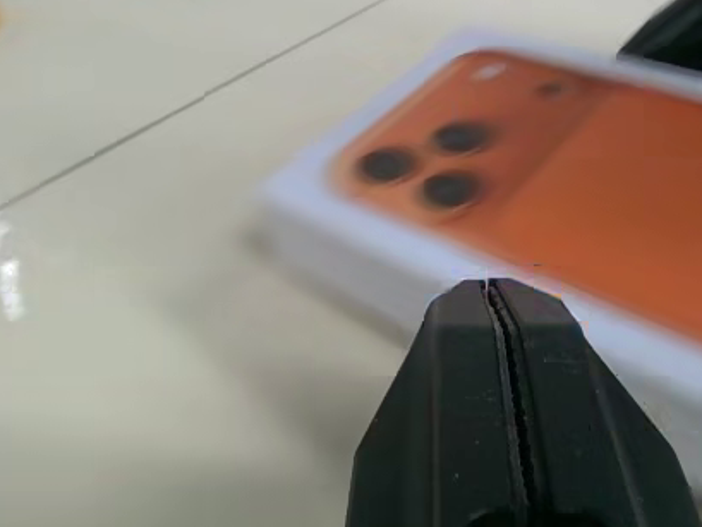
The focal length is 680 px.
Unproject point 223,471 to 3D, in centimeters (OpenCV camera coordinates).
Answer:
(-2.4, 4.0, 13.5)

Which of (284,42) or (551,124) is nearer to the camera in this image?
(551,124)

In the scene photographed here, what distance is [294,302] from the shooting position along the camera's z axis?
0.557ft

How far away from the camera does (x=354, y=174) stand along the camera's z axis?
0.17 metres

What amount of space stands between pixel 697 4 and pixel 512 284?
154mm

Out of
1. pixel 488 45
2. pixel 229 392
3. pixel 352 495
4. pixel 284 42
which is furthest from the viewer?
pixel 284 42

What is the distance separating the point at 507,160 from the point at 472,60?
5.2 cm

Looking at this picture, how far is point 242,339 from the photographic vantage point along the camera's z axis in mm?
161

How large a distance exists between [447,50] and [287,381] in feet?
0.39

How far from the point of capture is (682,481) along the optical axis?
0.06 metres

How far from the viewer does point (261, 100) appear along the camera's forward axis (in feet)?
0.88

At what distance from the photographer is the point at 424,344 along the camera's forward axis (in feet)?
0.25

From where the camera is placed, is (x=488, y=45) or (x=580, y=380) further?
(x=488, y=45)

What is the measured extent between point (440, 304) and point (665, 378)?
53 millimetres

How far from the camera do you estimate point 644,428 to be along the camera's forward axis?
0.07 metres

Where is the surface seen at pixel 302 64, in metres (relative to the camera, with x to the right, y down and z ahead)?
(-0.020, -0.087, 0.297)

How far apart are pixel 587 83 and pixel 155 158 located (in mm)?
138

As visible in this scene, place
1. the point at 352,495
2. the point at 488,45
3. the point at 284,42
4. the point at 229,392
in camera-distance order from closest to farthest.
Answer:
the point at 352,495 < the point at 229,392 < the point at 488,45 < the point at 284,42

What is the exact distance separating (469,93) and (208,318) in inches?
3.71

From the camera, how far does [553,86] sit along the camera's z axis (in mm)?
187

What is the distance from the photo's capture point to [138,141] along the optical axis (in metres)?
0.24

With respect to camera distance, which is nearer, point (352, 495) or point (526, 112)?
point (352, 495)

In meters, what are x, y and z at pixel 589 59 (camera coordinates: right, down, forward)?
(0.072, -0.062, 0.196)
